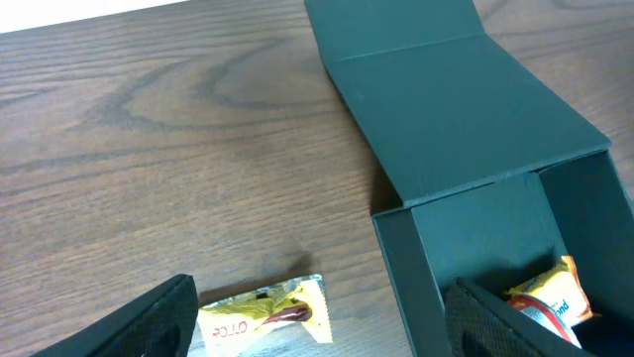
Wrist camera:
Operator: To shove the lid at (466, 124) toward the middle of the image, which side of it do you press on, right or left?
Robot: Right.
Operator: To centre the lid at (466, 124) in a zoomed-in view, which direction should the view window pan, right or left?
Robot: Right.
